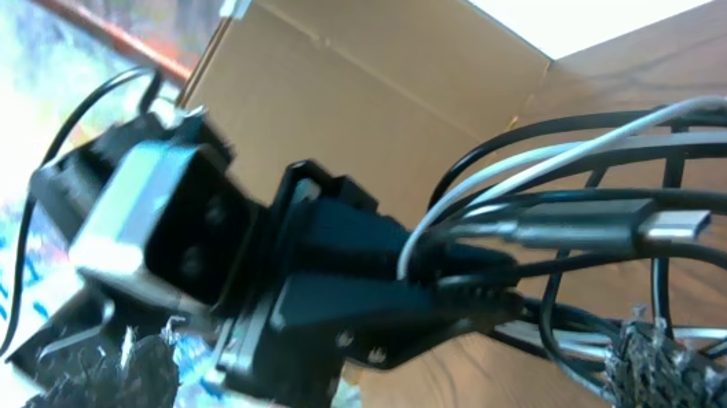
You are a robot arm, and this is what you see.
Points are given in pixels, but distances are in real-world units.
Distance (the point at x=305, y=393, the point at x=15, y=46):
0.983 m.
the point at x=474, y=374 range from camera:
0.569 m.
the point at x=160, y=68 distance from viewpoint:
0.864 m.
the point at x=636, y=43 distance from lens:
0.632 m.
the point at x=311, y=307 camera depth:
0.153 m.
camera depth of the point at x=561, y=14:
0.743 m.
